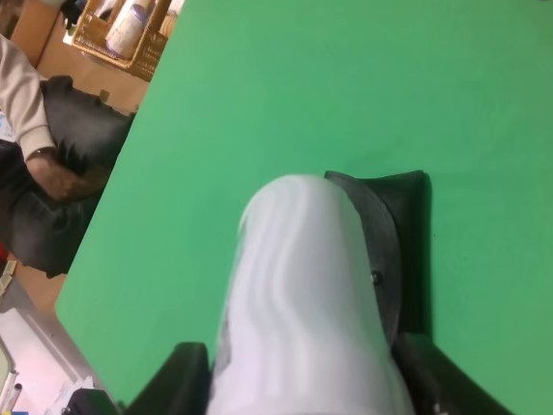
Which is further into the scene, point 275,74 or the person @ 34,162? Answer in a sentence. Depth comparison of point 275,74 and the person @ 34,162: the farther is the person @ 34,162.
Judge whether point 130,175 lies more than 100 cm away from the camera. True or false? false
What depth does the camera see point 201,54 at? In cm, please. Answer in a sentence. Looking through the camera, point 201,54 is about 67.9 cm away.
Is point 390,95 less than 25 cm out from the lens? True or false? false
